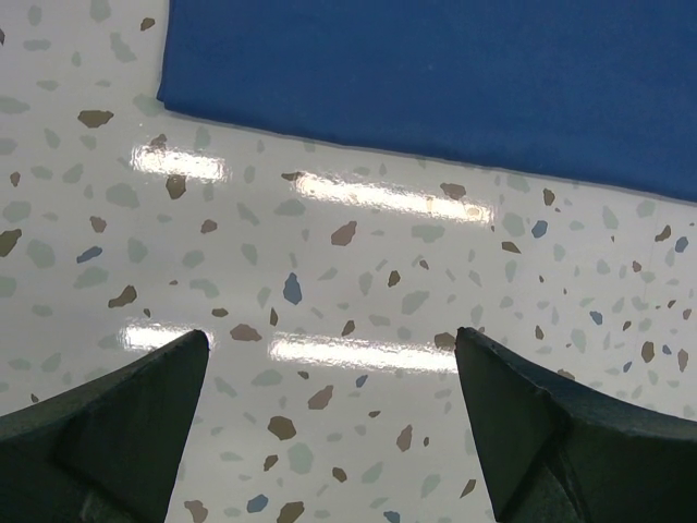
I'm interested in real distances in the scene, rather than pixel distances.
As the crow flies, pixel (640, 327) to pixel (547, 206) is 14cm.
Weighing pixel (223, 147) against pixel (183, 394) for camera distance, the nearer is pixel (183, 394).
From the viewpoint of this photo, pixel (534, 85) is 32cm away.
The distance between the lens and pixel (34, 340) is 26cm.
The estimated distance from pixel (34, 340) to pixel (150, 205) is 11cm.
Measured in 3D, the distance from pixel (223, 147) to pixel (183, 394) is 20cm.
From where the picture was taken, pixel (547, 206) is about 34cm away.
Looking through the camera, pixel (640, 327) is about 37cm away.
